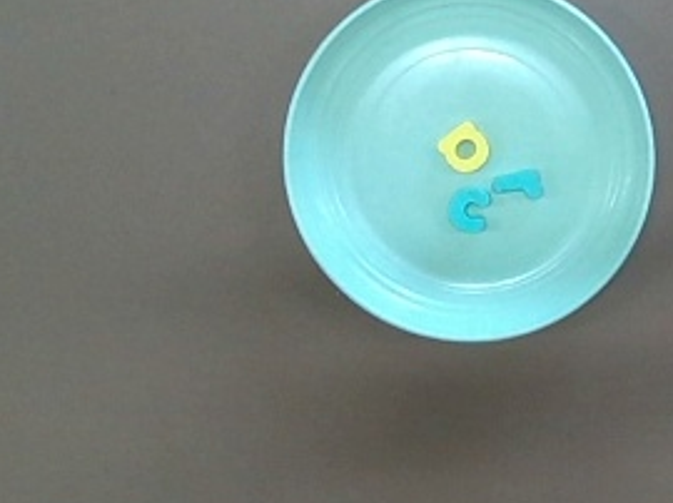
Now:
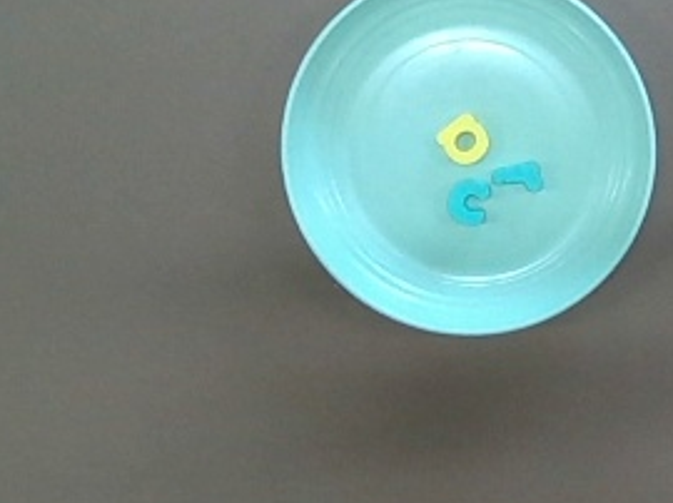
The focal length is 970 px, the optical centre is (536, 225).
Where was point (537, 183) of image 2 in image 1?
[536, 190]
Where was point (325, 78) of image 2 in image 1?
[327, 87]
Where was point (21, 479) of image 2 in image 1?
[25, 484]
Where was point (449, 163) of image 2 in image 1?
[450, 171]
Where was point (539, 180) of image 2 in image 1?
[539, 188]
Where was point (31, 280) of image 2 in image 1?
[35, 286]
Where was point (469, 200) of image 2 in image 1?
[470, 208]
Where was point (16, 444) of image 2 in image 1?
[20, 449]
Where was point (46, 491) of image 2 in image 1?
[50, 496]
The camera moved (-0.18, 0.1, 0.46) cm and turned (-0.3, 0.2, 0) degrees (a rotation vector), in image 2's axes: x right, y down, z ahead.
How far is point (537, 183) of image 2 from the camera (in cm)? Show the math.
Match in image 1: (536, 190)
Lens distortion: small
Corrected for the turn = (536, 190) rotated by (0.3, -0.2, 0) degrees = (533, 185)
Parallax in x = 533 - 537 = -4 px, too small to triangulate
Depth ≈ 53.1 cm
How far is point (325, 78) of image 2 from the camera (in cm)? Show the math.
Match in image 1: (327, 87)
Lens distortion: small
Corrected for the turn = (327, 87) rotated by (0.3, -0.2, 0) degrees = (323, 82)
Parallax in y = 82 - 78 = 4 px, too small to triangulate
Depth ≈ 51.2 cm
